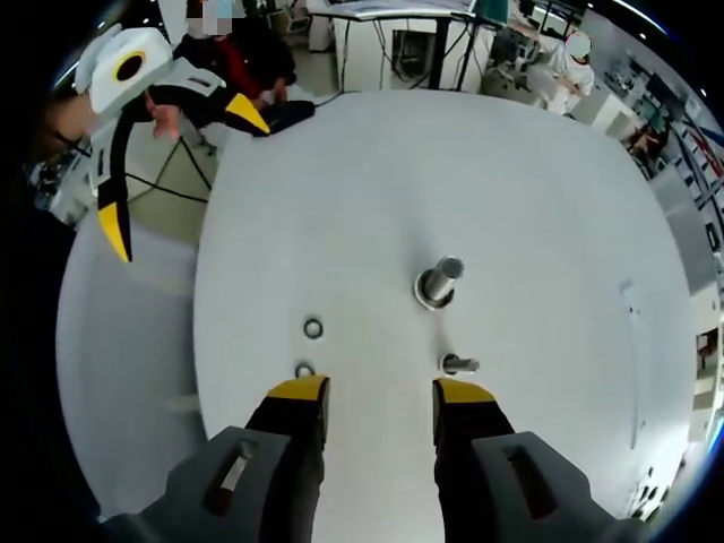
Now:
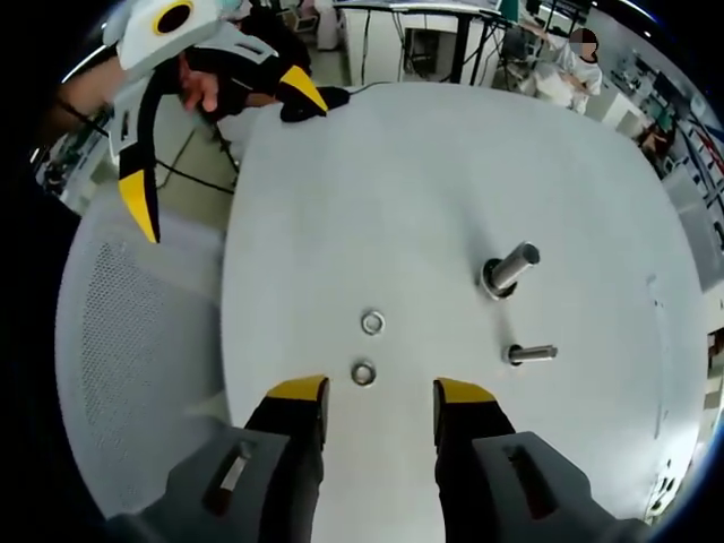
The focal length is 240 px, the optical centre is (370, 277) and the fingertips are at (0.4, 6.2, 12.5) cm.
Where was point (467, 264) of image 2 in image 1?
[406, 275]
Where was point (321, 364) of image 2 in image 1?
[271, 365]
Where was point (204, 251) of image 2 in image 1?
[181, 262]
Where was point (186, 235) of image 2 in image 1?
[163, 250]
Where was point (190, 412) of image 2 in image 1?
[168, 409]
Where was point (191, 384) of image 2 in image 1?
[167, 382]
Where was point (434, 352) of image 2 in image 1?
[371, 357]
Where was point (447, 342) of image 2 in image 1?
[381, 348]
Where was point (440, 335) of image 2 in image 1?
[375, 342]
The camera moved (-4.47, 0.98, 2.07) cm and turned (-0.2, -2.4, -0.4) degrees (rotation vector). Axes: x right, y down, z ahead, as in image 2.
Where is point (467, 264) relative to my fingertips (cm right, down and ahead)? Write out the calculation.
Same point in image 1: (406, 275)
Lens distortion: too large to triangulate
Depth: about 20.6 cm
Right of the camera: about 8.8 cm
Down from the camera: about -1.2 cm
Offset = (right, down, depth) - fingertips = (8.8, -1.2, 20.6) - (0.4, 6.2, 12.5) = (8.4, -7.4, 8.1) cm
Is that point where the fingertips would close? no
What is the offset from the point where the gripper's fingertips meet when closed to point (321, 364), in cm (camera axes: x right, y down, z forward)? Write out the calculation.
Same point in image 1: (271, 365)
Lens distortion: too large to triangulate
Depth: about 18.2 cm
Right of the camera: about -4.0 cm
Down from the camera: about 7.1 cm
Offset = (right, down, depth) - fingertips = (-4.0, 7.1, 18.2) - (0.4, 6.2, 12.5) = (-4.4, 0.9, 5.7) cm
Is that point where the fingertips would close? no
